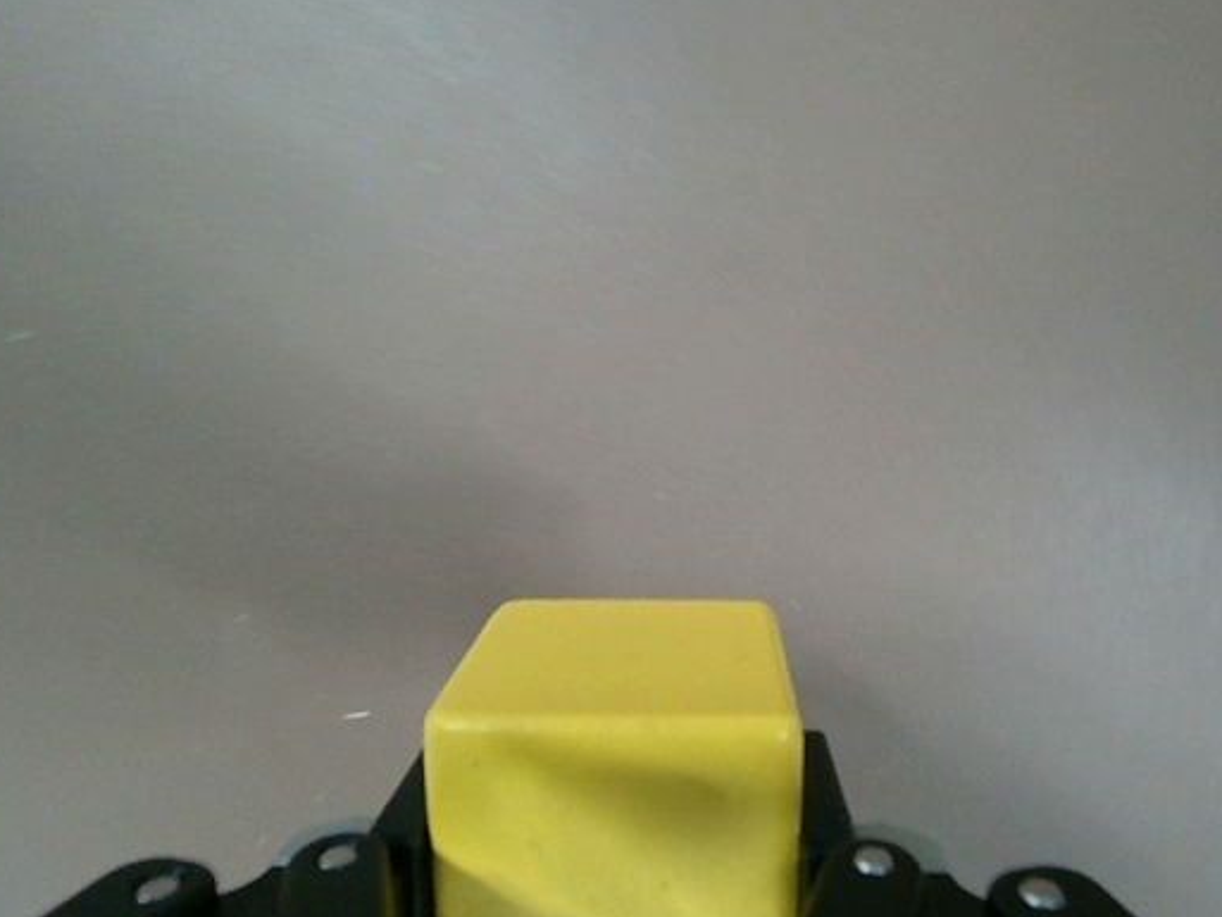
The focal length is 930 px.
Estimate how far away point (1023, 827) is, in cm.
24.5
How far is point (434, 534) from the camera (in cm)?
23.6
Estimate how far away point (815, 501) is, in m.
0.238
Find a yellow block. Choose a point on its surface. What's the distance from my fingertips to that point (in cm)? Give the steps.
Where the fingertips would meet: pixel (636, 782), depth ≈ 16.4 cm
Yellow block: pixel (613, 741), depth ≈ 12.0 cm
Forward = object depth − fingertip depth = 12.0 − 16.4 = -4.4 cm
Right of the fingertips ≈ 0.0 cm
Down from the fingertips ≈ -2.1 cm
Straight-line distance = √(forward² + right² + down²) = √((-4.4)² + 0.0² + (-2.1)²) = 4.9 cm
